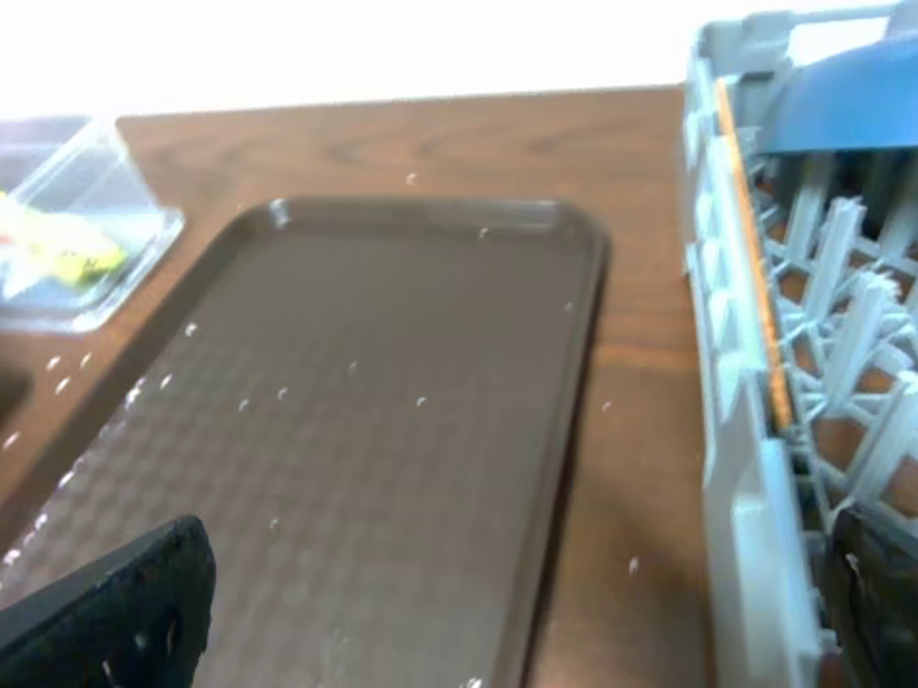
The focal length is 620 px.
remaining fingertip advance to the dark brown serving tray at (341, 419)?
About 23.4 centimeters.
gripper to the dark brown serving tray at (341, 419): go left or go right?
Left.
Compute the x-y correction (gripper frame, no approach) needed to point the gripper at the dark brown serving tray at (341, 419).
Left: 9.7 centimeters; down: 11.8 centimeters.
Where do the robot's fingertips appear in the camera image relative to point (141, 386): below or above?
Below.
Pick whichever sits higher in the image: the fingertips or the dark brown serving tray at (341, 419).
The dark brown serving tray at (341, 419).
